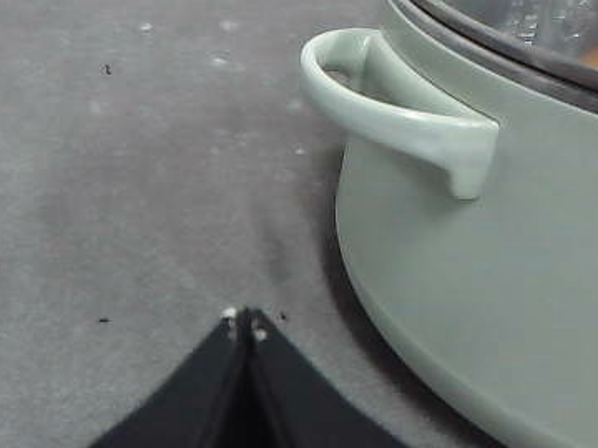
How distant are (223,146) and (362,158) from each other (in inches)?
6.47

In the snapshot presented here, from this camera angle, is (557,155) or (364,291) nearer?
(557,155)

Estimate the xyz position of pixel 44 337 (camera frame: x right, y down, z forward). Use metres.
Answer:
(-0.100, 0.045, 0.292)

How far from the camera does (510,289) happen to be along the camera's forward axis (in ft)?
0.73

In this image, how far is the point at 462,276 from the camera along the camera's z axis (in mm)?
233

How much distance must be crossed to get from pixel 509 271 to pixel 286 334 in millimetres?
112

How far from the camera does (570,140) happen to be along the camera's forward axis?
19.4 cm

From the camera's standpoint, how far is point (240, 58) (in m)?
0.53

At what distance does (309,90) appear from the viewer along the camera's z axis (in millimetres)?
223

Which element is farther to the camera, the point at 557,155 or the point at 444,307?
the point at 444,307

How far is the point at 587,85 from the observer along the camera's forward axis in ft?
0.62

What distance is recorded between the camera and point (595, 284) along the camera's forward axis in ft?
0.67

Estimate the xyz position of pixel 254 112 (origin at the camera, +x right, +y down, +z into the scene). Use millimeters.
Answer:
(-27, -70, 463)

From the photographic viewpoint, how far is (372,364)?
298mm

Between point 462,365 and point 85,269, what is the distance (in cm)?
16.8

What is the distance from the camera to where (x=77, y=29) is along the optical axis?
1.808 feet

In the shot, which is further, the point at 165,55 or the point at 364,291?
the point at 165,55

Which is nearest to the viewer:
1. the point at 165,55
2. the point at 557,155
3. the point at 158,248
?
the point at 557,155

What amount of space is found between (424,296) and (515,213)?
49 millimetres

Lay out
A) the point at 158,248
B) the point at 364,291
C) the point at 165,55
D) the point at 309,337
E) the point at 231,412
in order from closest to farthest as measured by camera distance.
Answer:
the point at 231,412
the point at 364,291
the point at 309,337
the point at 158,248
the point at 165,55

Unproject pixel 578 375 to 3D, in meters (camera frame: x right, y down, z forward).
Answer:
(0.077, 0.042, 0.217)

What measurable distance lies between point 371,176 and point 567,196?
0.08 metres

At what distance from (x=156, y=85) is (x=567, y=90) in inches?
13.15
